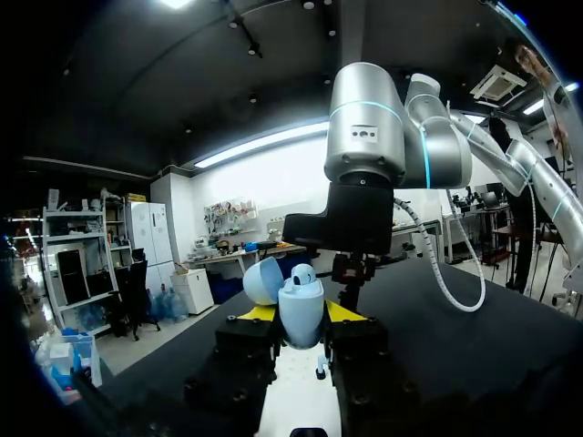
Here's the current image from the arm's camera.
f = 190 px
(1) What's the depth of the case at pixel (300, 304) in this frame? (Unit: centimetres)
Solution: 8.5
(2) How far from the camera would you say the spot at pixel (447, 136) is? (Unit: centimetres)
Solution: 18.2
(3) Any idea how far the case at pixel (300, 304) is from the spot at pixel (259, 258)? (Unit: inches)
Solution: 107.7
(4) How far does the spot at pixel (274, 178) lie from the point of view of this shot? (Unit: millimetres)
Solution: 3285
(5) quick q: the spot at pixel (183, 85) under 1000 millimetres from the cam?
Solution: no
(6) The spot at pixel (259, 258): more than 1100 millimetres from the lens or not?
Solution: yes
